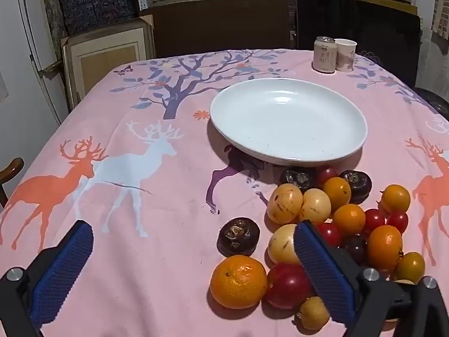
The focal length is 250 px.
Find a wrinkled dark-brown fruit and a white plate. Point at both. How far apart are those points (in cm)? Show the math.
Wrinkled dark-brown fruit: pixel (239, 234), depth ≈ 21.9 cm
White plate: pixel (283, 121), depth ≈ 38.5 cm
Offset across the image ≈ 16.9 cm
Depth offset = 38.5 − 21.9 = 16.6 cm
Straight-line distance = √(offset across the image² + depth offset²) = √(16.9² + 16.6²) = 23.7 cm
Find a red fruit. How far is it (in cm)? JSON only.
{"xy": [287, 281], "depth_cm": 16.2}
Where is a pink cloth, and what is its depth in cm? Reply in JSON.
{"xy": [137, 334], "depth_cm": 16.4}
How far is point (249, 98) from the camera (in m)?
0.444
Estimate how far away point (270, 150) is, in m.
0.327
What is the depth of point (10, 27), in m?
0.971
